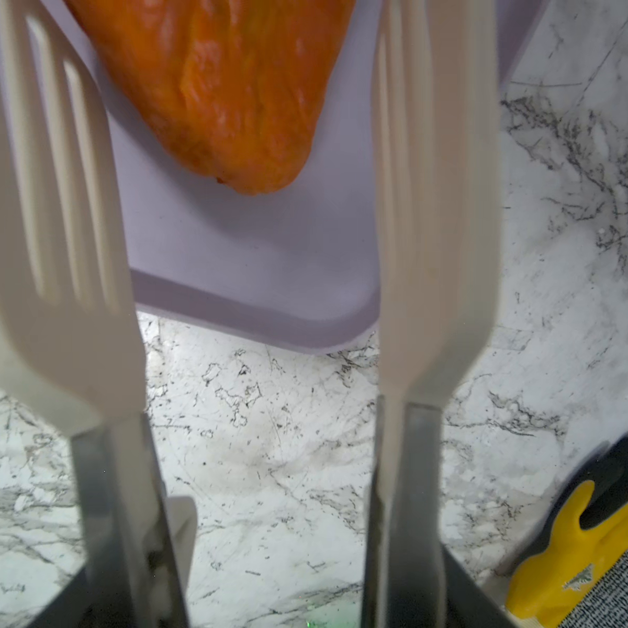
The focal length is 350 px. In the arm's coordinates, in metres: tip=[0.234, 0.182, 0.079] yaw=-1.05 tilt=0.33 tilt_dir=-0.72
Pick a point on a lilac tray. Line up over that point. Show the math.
Lilac tray: at (256, 267)
Where the gripper would land: (232, 369)
Gap right in the picture ≈ 0.011 m
Gap up in the picture ≈ 0.045 m
Picture right, in the arm's axes = (cos(yaw), sin(yaw)) = (cos(-1.05), sin(-1.05)) = (0.498, -0.867)
Picture up, in the arm's axes = (-sin(yaw), cos(yaw)) = (0.867, 0.498)
Move = gap right · picture right + gap up · picture up = 0.011 · (0.498, -0.867) + 0.045 · (0.867, 0.498) = (0.044, 0.013) m
Target = tip + move = (0.234, 0.182) + (0.044, 0.013) = (0.278, 0.195) m
Distance to move = √(0.044² + 0.013²) = 0.046 m
Lined up before moving (within 0.02 m)? 0.046 ≥ 0.02, so no
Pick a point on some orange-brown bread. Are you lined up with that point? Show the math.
Orange-brown bread: at (222, 68)
Where the gripper would land: (232, 369)
Gap right in the picture ≈ -0.007 m
Gap up in the picture ≈ 0.101 m
Picture right, in the arm's axes = (cos(yaw), sin(yaw)) = (cos(-1.05), sin(-1.05)) = (0.498, -0.867)
Picture up, in the arm's axes = (-sin(yaw), cos(yaw)) = (0.867, 0.498)
Move = gap right · picture right + gap up · picture up = -0.007 · (0.498, -0.867) + 0.101 · (0.867, 0.498) = (0.084, 0.056) m
Target = tip + move = (0.234, 0.182) + (0.084, 0.056) = (0.318, 0.238) m
Distance to move = √(0.084² + 0.056²) = 0.101 m
Lined up (within 0.02 m)? 0.101 ≥ 0.02, so no
